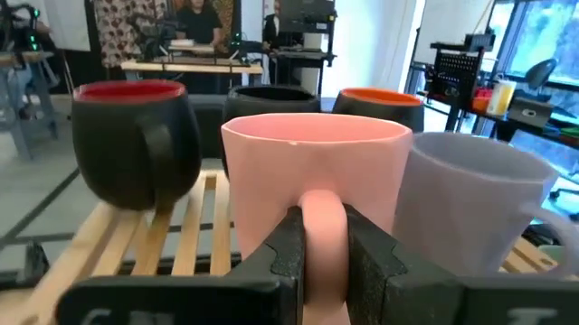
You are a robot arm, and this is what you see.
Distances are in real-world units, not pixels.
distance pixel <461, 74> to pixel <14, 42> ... 378.0 cm.
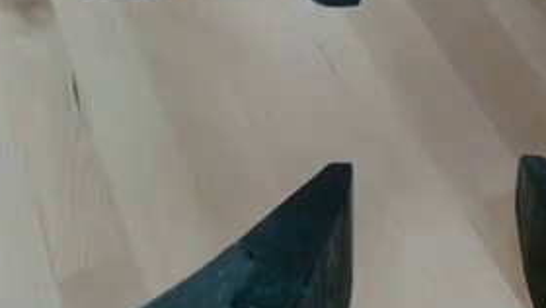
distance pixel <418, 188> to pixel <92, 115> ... 22.0 cm.
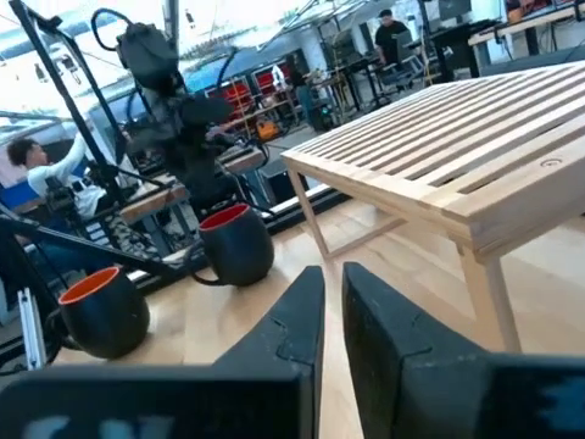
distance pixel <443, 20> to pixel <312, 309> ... 427.5 cm.
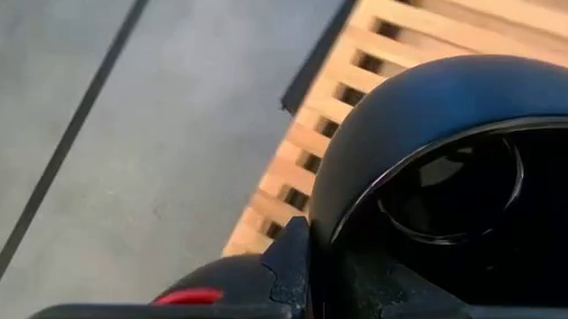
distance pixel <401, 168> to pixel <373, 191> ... 0.8 cm.
